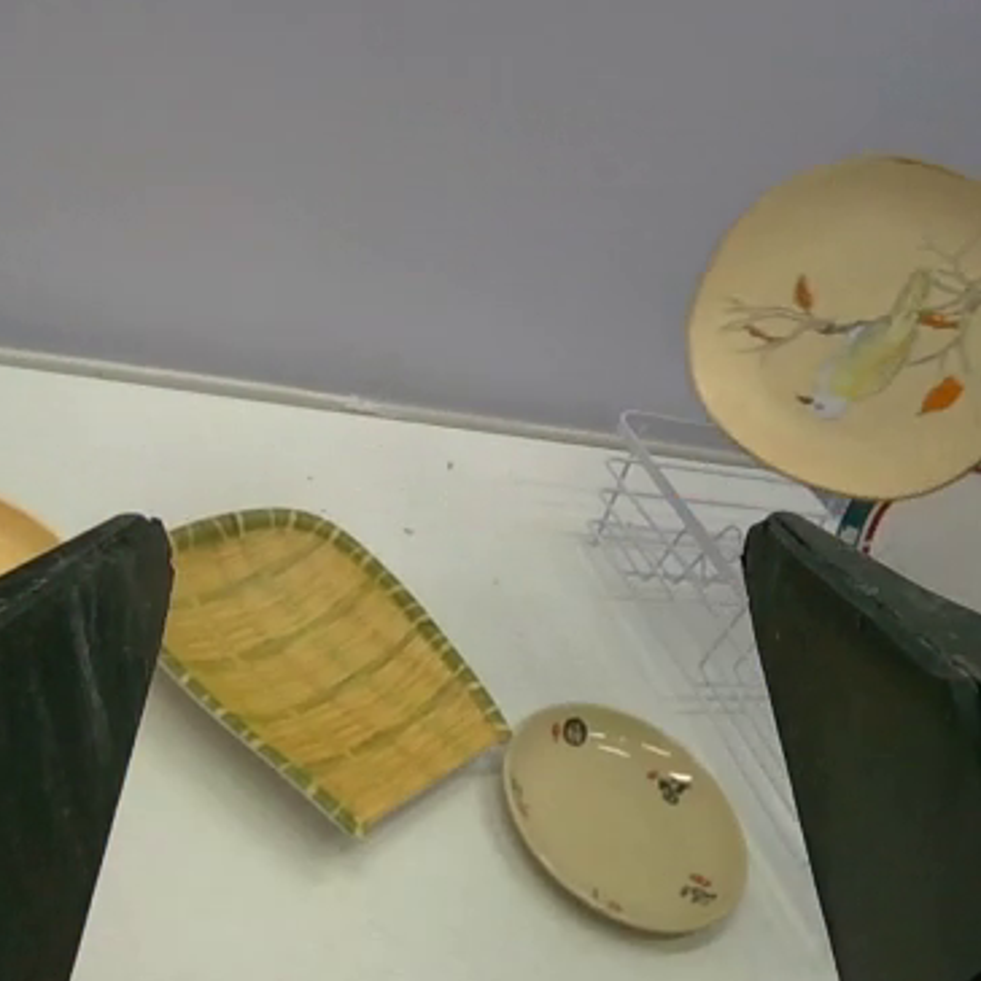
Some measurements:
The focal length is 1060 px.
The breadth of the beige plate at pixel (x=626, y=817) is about 15 centimetres.
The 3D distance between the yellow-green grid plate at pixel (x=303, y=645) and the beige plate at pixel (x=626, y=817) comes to 21 centimetres.
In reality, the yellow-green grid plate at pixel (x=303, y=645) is 20 centimetres wide.
